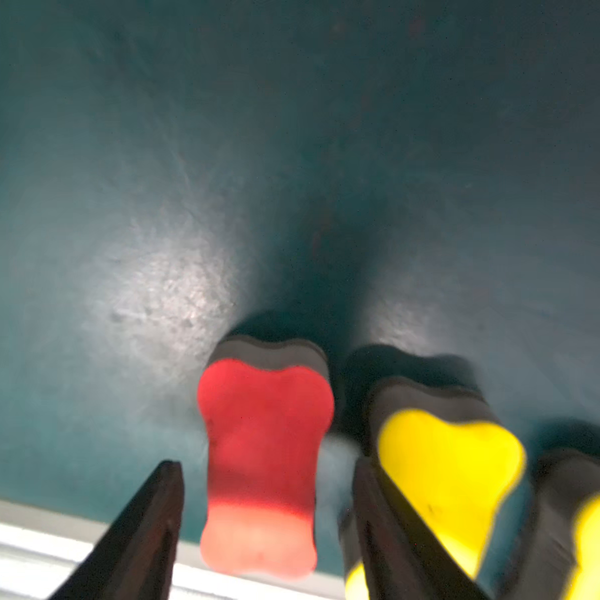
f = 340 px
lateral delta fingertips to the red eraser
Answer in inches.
0.1 in left.
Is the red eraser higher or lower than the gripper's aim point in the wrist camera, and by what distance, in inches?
0.2 in up.
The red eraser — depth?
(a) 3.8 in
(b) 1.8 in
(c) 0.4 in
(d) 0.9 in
a
